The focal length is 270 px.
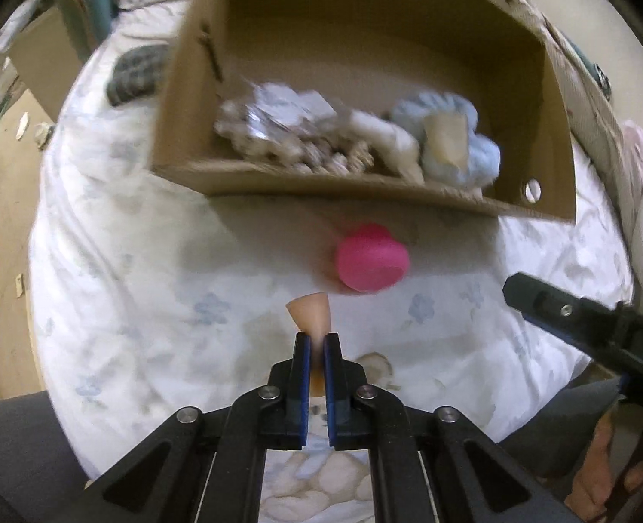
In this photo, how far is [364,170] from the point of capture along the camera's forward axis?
186 millimetres

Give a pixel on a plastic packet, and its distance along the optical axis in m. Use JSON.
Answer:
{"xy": [285, 111], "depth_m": 0.145}

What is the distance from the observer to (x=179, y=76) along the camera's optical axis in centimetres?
8.2

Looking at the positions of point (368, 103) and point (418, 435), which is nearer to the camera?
point (418, 435)

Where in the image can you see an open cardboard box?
[319, 184]

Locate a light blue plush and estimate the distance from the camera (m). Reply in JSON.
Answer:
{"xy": [461, 150], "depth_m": 0.153}

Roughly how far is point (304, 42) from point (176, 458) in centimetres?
27.2

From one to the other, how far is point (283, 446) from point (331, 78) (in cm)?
23.8

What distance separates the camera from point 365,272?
152 millimetres

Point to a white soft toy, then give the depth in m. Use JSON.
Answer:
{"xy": [388, 143], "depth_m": 0.165}

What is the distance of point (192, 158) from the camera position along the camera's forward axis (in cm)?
12.1

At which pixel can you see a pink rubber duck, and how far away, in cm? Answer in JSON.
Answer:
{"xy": [372, 257], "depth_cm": 14.7}

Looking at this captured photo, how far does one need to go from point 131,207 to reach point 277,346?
144 millimetres

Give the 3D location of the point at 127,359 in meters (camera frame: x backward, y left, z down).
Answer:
(-0.131, 0.128, 0.064)

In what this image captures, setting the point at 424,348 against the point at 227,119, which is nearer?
the point at 227,119

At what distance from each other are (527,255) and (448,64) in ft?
0.727

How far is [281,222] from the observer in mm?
173

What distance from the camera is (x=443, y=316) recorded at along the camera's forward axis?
0.612ft

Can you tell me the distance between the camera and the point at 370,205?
193 mm

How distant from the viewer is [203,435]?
0.061 metres

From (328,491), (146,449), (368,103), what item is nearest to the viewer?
(146,449)

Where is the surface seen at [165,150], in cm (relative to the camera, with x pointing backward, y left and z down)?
(-8.4, 6.1, -4.4)
